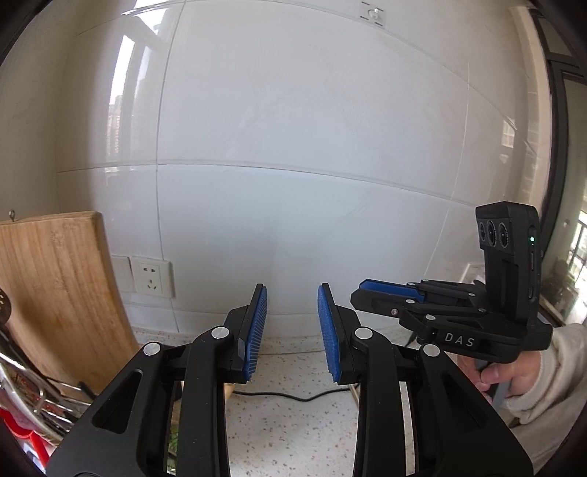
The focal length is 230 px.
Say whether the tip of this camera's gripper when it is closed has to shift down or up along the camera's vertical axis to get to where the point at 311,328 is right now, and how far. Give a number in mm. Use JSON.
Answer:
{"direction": "down", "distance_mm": 157}

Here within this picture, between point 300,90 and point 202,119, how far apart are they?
155 millimetres

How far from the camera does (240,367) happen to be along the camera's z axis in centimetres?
6.4

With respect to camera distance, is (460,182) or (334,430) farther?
(460,182)

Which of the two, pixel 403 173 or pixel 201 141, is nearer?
pixel 201 141

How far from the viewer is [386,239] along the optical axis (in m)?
0.422

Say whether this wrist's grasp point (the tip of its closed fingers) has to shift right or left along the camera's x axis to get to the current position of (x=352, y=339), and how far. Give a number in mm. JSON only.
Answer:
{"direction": "right", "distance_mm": 23}

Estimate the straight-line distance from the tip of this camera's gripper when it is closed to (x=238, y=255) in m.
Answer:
0.255

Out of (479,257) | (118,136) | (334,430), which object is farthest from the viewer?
(479,257)

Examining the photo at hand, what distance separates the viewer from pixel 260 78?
274 mm

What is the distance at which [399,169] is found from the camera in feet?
1.228

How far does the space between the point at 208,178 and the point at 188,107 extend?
0.388 ft

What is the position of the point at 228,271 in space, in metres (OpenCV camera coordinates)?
(-0.105, 0.053, 0.379)

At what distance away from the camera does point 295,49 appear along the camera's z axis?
261 mm

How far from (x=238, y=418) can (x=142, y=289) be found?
324 millimetres

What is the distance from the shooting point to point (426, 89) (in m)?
0.317

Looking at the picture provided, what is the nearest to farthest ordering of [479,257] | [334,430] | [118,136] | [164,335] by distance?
[118,136] → [334,430] → [164,335] → [479,257]

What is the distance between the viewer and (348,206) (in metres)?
0.378

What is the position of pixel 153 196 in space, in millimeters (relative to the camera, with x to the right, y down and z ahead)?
(-216, -71, 306)

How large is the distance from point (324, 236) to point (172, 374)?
1.138ft

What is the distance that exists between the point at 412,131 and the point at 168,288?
54.8 centimetres

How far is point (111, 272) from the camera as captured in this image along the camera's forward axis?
15.6cm

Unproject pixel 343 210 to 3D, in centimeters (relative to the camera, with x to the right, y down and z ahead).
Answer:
(9.2, -5.3, 37.8)

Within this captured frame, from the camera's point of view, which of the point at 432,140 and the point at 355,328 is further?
the point at 432,140

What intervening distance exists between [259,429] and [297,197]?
0.450m

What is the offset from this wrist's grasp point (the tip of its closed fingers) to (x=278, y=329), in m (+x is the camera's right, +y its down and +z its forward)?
(-0.023, 0.151, 0.320)

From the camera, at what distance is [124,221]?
0.309 meters
